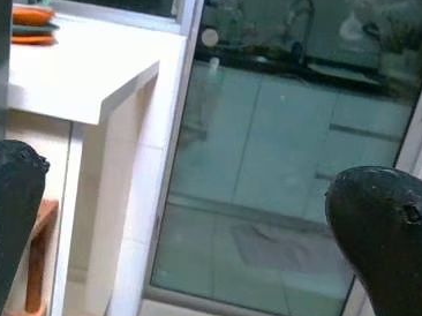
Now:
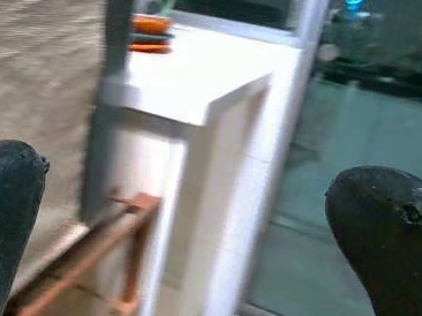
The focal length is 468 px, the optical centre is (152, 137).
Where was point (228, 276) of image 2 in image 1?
[132, 264]
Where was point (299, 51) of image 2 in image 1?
[183, 38]
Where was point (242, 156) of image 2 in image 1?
[135, 144]
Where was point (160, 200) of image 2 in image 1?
[58, 203]
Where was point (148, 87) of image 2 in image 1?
[35, 85]
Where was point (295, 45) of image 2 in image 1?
[179, 32]
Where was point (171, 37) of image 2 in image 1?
[54, 28]
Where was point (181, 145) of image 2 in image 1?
[77, 144]
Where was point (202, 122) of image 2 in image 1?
[98, 122]
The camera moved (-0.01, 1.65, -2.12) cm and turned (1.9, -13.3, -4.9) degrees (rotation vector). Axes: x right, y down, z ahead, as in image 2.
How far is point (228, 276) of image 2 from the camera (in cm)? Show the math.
In image 1: (132, 264)
Lens distortion: small
Corrected for the turn = (132, 264) rotated by (-1.9, 13.3, 4.9) degrees = (230, 285)
Disparity in y = 285 - 276 = 9 px, too small to triangulate
Depth ≈ 115.7 cm
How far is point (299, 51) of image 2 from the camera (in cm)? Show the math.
In image 1: (183, 38)
Lens distortion: small
Corrected for the turn = (183, 38) rotated by (-1.9, 13.3, 4.9) degrees = (303, 58)
Disparity in y = 58 - 51 = 7 px, too small to triangulate
Depth ≈ 102.4 cm
